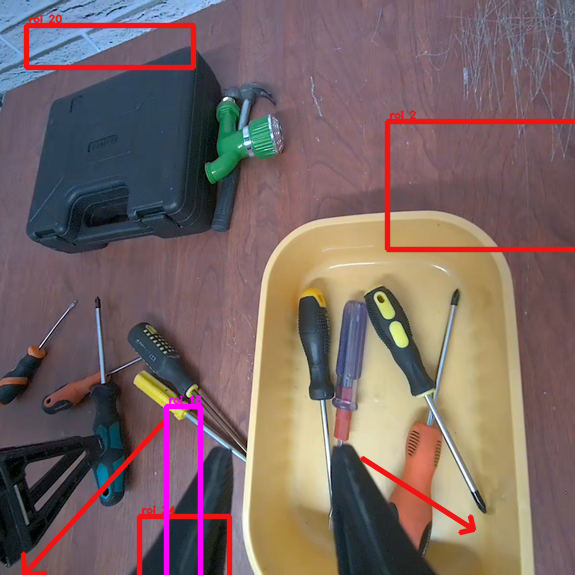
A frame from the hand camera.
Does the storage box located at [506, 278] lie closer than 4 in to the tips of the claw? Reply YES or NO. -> NO
